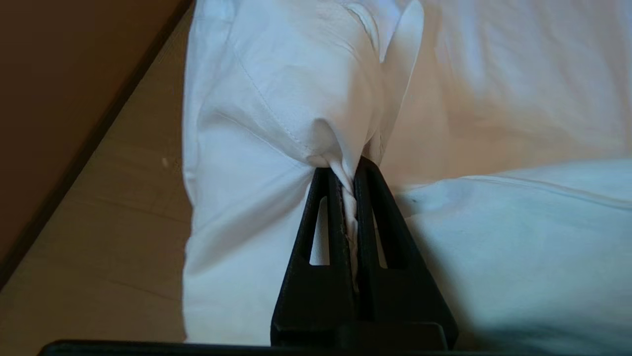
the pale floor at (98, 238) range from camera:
35 inches
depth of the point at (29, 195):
33 inches
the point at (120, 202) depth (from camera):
36 inches
